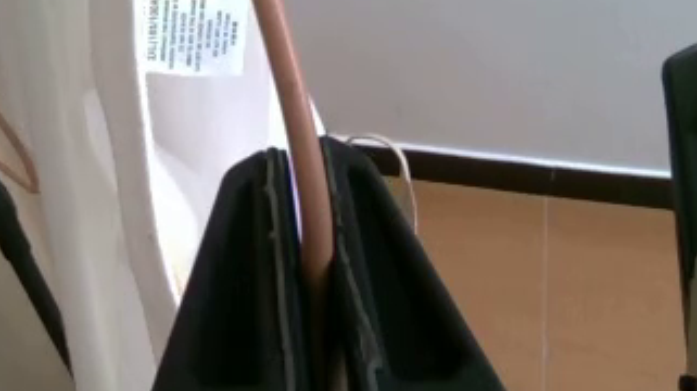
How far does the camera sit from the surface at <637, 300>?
1.52 meters.
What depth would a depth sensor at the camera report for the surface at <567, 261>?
1.60 meters.
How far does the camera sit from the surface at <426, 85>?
1.60 meters.
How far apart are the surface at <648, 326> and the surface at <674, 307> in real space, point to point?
0.07 meters.
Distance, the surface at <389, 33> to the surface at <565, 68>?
0.36 meters.
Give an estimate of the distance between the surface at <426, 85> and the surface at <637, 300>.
0.62 meters.
